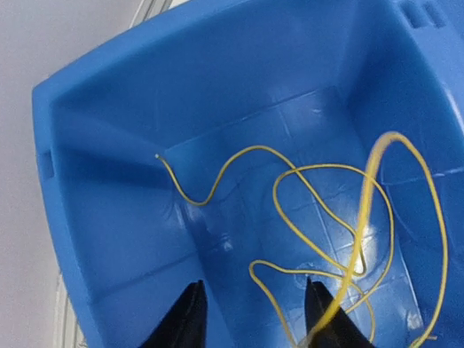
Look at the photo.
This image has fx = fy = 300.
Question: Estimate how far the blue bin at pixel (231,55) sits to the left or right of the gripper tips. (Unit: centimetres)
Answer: left: 1.1 centimetres

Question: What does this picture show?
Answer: A thin yellow cord lies in loose curves inside a blue plastic bin, seen from above.

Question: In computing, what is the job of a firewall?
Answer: A firewall monitors network traffic and blocks connections that its rules do not allow.

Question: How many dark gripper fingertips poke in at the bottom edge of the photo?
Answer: There are two dark gripper fingertips.

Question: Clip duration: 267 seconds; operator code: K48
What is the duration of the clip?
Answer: The clip lasts 267 seconds.

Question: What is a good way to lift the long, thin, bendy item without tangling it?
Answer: Grip it gently near one free end and lift slowly so the loops can slip apart.

